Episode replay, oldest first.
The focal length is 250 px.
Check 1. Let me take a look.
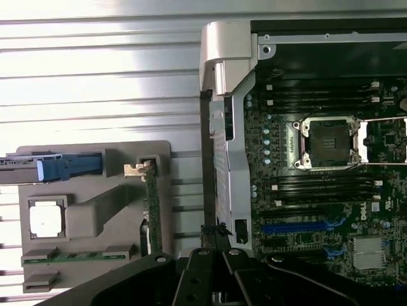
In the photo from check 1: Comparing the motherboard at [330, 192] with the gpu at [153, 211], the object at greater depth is the motherboard.
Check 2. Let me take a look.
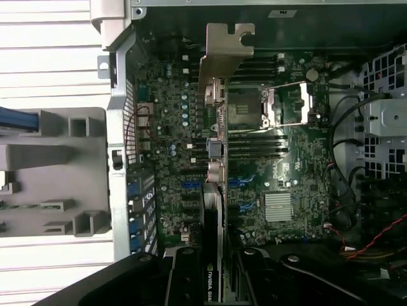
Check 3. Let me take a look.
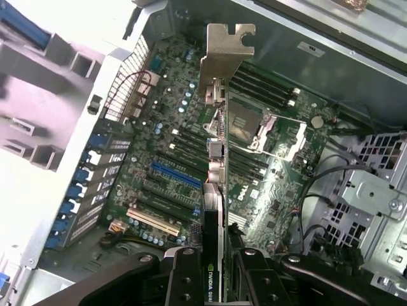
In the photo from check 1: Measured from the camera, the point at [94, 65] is 0.359 metres away.
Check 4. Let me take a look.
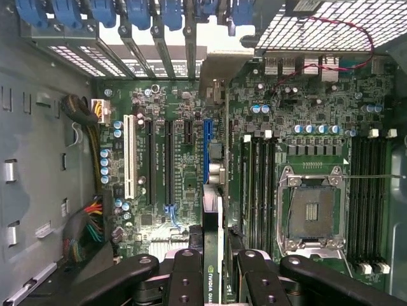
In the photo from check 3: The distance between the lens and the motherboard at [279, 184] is 0.402 metres.
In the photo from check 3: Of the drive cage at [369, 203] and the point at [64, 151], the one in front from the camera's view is the drive cage at [369, 203].
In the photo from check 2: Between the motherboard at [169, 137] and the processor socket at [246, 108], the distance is 0.131 metres.
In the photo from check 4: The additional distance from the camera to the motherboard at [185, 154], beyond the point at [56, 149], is 0.070 metres.
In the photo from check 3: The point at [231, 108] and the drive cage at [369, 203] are 0.231 metres apart.
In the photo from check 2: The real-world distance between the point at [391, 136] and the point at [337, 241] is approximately 0.179 metres.
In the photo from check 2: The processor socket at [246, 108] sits 0.397 metres from the camera.
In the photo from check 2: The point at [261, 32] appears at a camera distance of 0.336 metres.
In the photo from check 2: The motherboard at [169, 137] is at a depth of 0.396 metres.
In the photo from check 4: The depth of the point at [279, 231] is 0.278 metres.
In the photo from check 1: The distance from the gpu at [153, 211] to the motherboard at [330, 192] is 0.247 metres.
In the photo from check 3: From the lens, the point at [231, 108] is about 0.395 metres away.
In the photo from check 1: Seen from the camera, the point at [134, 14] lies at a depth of 0.357 metres.
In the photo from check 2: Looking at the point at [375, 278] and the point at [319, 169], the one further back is the point at [319, 169].
